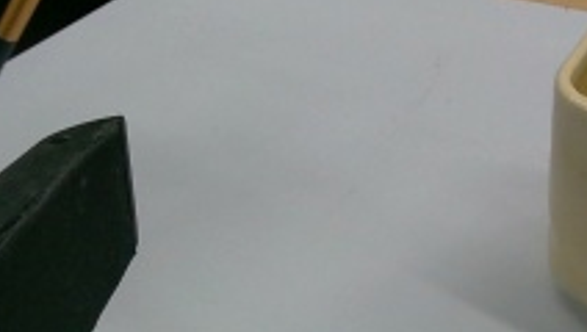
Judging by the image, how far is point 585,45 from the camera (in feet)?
0.644

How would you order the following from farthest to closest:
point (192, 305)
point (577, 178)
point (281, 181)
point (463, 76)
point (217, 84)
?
1. point (217, 84)
2. point (463, 76)
3. point (281, 181)
4. point (192, 305)
5. point (577, 178)

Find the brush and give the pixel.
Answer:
(9, 29)

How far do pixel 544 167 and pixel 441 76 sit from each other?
10.2 cm

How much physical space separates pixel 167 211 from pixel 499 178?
183 millimetres

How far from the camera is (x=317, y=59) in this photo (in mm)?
430

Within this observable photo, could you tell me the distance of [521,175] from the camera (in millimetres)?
304

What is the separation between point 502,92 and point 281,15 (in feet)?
0.691

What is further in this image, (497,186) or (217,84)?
(217,84)

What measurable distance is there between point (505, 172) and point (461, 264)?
0.062 meters

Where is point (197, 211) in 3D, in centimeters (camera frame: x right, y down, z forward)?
(-5.2, 2.5, 34.4)

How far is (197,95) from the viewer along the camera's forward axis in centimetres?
43.2

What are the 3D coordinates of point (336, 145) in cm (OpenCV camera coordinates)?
(2.6, -1.3, 35.6)

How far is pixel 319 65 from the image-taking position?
1.390ft

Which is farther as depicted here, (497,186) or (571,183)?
(497,186)

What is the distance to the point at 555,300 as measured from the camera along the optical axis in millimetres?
251

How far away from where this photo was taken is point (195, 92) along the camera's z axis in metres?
0.435

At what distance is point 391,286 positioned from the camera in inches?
10.89
